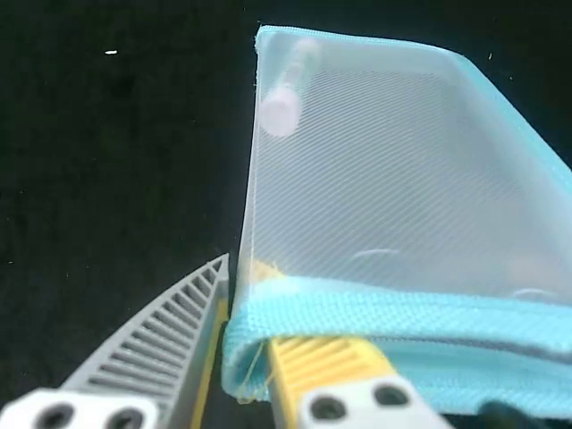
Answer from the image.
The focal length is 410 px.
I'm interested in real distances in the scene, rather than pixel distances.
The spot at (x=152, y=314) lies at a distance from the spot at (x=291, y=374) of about 3.7 cm.
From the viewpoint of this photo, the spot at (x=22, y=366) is 25.4 cm away.
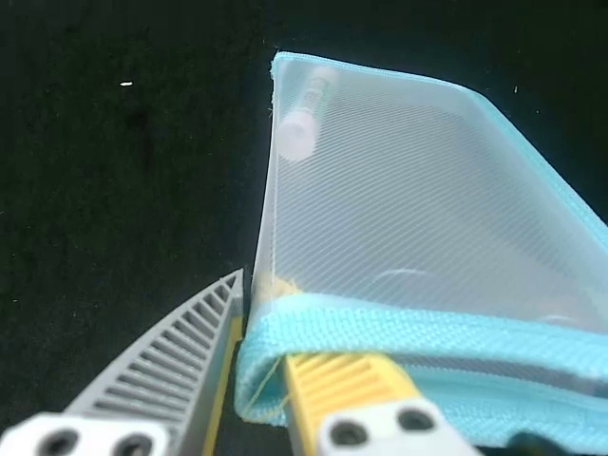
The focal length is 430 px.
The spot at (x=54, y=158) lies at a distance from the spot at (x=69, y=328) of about 10.4 cm.
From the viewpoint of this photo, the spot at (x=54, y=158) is 26.8 cm away.
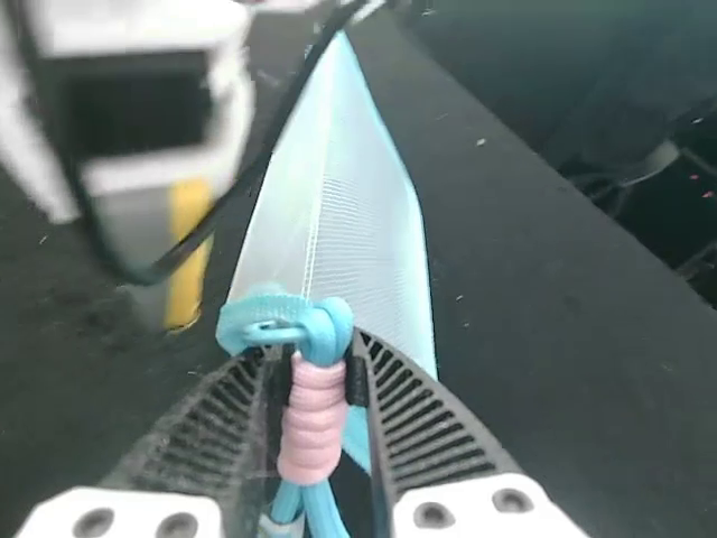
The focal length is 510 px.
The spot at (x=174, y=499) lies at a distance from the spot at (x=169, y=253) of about 6.7 cm.
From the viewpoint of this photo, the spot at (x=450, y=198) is 36.3 cm away.
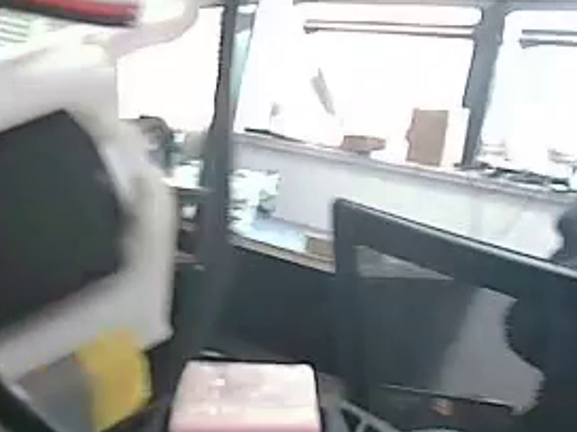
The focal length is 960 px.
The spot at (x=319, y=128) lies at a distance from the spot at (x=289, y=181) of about 23.2 cm.
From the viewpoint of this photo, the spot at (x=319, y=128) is 334.9 cm away.
